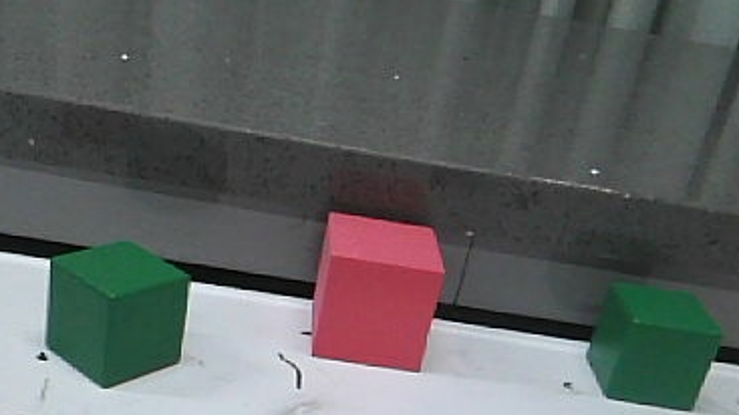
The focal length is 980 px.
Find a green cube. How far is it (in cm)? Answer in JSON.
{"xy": [115, 299], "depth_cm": 44.3}
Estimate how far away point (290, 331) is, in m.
0.544
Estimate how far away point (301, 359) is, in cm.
51.9
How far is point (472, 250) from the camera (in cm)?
57.0
